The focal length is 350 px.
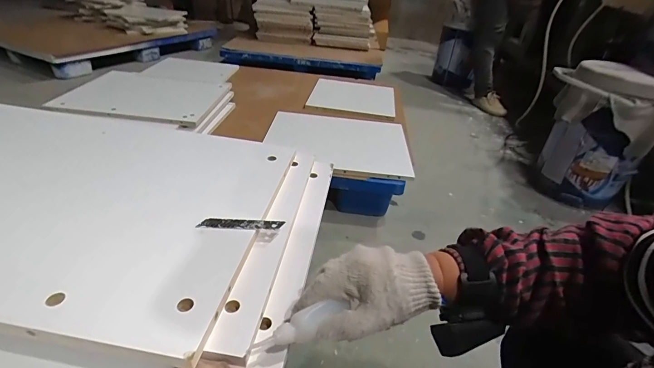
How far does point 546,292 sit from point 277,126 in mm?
1255

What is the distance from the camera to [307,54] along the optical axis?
2499 mm

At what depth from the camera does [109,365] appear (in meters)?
0.336

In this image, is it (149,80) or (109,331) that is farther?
(149,80)

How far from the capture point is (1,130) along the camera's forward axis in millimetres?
564

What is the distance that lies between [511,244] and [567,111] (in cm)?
112.2

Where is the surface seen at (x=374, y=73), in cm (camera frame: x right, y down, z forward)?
(29.6, -69.2, 220.4)

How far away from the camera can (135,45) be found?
2.287 m

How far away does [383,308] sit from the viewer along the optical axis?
31.4 centimetres

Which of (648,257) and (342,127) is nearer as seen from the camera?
(648,257)

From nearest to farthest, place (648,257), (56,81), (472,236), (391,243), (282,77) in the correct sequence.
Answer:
1. (648,257)
2. (472,236)
3. (391,243)
4. (282,77)
5. (56,81)

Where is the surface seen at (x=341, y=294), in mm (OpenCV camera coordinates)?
(14, 103, 328)

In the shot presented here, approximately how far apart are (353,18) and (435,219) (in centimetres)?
186.9

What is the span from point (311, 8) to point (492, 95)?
1368mm

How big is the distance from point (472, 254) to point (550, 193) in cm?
116.6

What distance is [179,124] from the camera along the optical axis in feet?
3.637

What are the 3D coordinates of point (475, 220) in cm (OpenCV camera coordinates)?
(50.3, 12.2, 119.5)

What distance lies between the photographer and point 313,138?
5.003 feet

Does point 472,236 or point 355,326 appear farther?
point 472,236

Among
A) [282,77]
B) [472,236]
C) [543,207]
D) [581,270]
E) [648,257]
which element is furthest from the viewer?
[282,77]

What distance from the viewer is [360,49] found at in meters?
2.584

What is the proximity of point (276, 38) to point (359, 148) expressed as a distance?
1495 millimetres

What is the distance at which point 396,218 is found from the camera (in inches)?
44.97
